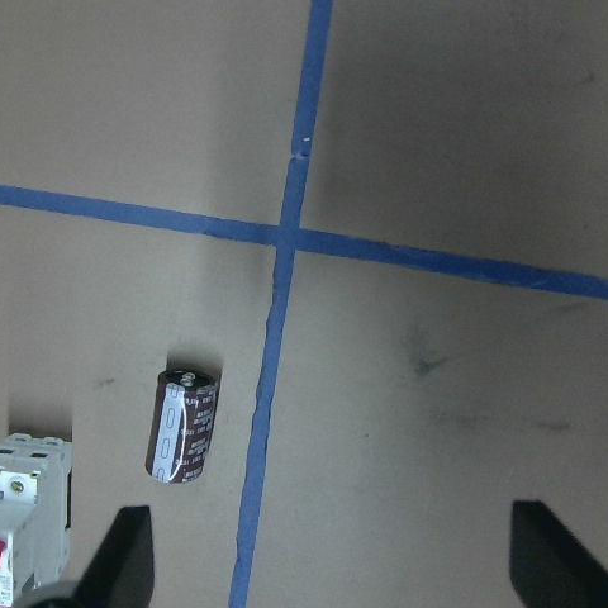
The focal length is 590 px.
Query: Which direction and how far sideways to align the fingertips with the capacitor? Round it.
Result: left by 2 inches
Query: How far forward, along the gripper's axis, is the capacitor from the tips of the jaws? Round it.
Result: 5 inches
